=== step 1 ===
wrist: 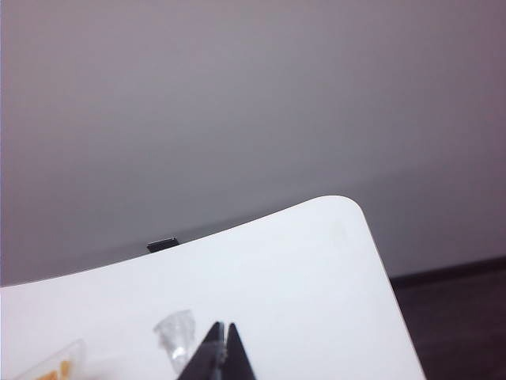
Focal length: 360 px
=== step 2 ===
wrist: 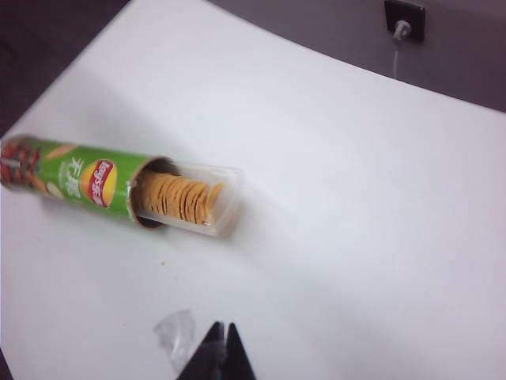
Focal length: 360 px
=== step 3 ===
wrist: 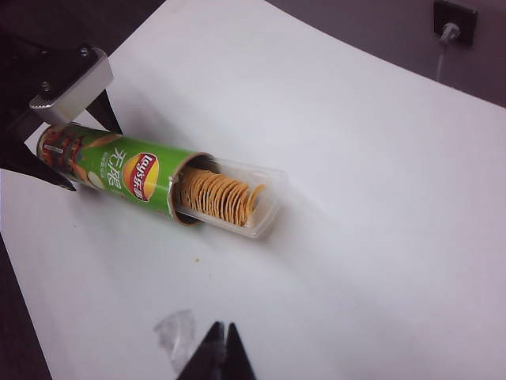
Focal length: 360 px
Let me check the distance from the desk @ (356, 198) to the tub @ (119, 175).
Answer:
approximately 8.3 inches
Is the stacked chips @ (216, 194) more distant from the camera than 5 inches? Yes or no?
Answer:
yes
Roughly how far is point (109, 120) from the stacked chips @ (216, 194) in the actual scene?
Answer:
approximately 6.7 inches
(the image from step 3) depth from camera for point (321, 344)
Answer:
approximately 10.6 inches
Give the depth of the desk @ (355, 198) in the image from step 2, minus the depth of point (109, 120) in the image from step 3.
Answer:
-3.1 inches
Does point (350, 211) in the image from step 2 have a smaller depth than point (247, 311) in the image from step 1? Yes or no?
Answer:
yes
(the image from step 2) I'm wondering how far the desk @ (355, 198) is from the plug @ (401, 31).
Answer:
approximately 23.6 inches
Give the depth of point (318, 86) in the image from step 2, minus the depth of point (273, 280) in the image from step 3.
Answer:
2.5 inches
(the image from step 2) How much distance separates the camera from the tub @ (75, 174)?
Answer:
approximately 13.0 inches
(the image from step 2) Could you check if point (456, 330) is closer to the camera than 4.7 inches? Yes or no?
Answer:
no
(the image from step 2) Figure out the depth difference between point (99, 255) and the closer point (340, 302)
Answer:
approximately 3.9 inches
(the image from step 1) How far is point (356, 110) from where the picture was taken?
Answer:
approximately 29.1 inches
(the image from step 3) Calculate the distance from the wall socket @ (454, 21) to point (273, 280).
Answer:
approximately 26.4 inches
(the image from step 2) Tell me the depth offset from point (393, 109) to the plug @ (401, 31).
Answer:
approximately 16.8 inches
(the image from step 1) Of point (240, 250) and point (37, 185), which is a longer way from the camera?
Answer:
point (37, 185)
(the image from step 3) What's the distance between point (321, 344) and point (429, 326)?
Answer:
approximately 3.0 inches
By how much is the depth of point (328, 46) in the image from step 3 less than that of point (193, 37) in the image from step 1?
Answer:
10.0 inches
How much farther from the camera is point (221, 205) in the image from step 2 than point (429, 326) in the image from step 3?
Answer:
2.6 inches
